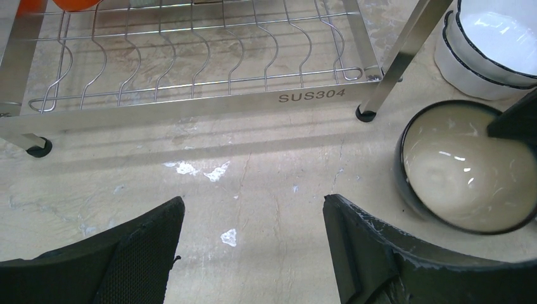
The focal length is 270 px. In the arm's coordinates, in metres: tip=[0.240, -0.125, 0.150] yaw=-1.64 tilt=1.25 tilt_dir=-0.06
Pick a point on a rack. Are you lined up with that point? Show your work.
Rack: at (172, 59)
Going straight down, the gripper lands at: (263, 234)
Gap right in the picture ~ -0.125 m
Gap up in the picture ~ 0.221 m
Picture right, in the arm's axes = (cos(yaw), sin(yaw)) = (cos(-1.64), sin(-1.64)) = (-0.069, -0.998)
Picture up, in the arm's axes = (-sin(yaw), cos(yaw)) = (0.998, -0.069)
Move = gap right * picture right + gap up * picture up = -0.125 * (-0.069, -0.998) + 0.221 * (0.998, -0.069) = (0.229, 0.110) m
Target = tip + move = (0.240, -0.125) + (0.229, 0.110) = (0.469, -0.015) m
Length of the move = sqrt(0.229**2 + 0.110**2) = 0.254 m
Lined up (within 0.02 m)? 0.254 >= 0.02, so no
